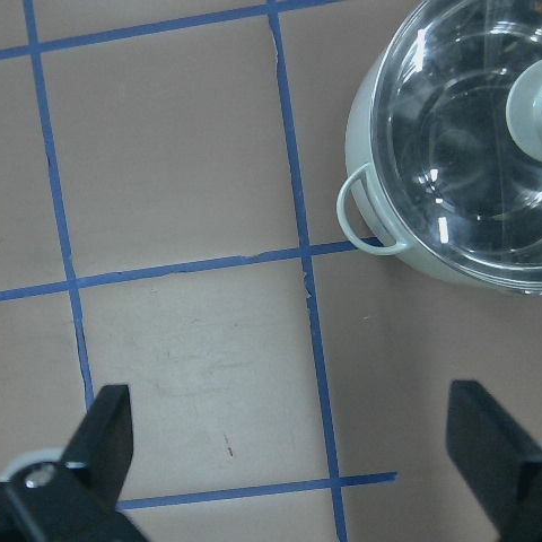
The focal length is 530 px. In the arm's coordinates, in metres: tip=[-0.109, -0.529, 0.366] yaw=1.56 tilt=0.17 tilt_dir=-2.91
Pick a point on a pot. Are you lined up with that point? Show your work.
Pot: at (473, 146)
Spot straight below the gripper: (286, 292)
Error right in the picture ~ 0.159 m
Error up in the picture ~ 0.128 m
Picture right, in the arm's axes = (cos(yaw), sin(yaw)) = (cos(1.56), sin(1.56)) = (0.011, 1.000)
Picture up, in the arm's axes = (-sin(yaw), cos(yaw)) = (-1.000, 0.011)
Move = error right * picture right + error up * picture up = 0.159 * (0.011, 1.000) + 0.128 * (-1.000, 0.011) = (-0.126, 0.160) m
Goal = tip + move = (-0.109, -0.529) + (-0.126, 0.160) = (-0.235, -0.369) m
Length of the move = sqrt((-0.126)**2 + 0.160**2) = 0.204 m
Lined up (within 0.02 m)? 0.204 >= 0.02, so no
